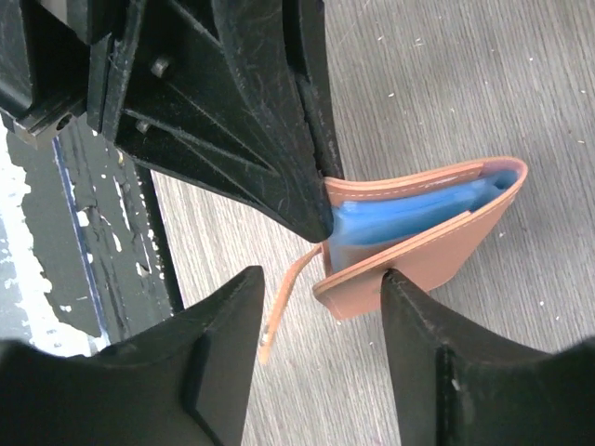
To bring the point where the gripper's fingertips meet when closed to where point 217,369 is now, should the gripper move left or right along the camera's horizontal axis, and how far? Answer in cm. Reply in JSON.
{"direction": "left", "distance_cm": 2.6}

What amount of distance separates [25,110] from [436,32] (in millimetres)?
208

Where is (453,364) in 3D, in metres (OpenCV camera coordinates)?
(0.026, 0.023, 0.064)

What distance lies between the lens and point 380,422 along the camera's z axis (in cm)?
24.9

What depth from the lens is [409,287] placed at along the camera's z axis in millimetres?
116

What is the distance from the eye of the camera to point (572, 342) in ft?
0.698

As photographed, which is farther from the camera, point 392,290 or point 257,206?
point 257,206

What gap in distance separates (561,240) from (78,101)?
0.233 m

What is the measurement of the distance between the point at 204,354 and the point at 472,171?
10.4cm

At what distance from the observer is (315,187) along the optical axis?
13.0 centimetres

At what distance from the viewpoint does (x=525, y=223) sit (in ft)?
0.713

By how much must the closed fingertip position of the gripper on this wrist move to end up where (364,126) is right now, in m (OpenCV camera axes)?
(0.033, -0.078, 0.094)

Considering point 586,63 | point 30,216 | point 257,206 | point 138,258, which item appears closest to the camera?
point 257,206

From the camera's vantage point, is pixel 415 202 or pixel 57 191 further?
pixel 57 191

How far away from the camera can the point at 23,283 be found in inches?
12.83

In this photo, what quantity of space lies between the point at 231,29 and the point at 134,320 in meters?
0.268

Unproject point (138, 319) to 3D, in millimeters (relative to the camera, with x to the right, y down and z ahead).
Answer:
(-115, 70, 299)

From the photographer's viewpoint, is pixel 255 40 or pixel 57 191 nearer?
pixel 255 40

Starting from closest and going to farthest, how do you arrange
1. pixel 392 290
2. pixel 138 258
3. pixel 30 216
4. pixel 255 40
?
pixel 255 40 < pixel 392 290 < pixel 138 258 < pixel 30 216

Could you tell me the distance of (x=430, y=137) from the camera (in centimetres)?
23.1

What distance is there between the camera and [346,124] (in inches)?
9.68

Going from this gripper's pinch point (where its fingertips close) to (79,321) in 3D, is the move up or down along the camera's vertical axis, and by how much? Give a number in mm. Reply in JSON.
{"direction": "down", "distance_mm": 54}

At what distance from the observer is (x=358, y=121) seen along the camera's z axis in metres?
0.244

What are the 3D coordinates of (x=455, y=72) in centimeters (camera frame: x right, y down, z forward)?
(9.1, -8.6, 22.5)

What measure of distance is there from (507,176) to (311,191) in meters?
0.068

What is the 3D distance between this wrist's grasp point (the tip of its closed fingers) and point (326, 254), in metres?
0.010

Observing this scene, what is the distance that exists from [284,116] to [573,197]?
0.610 feet
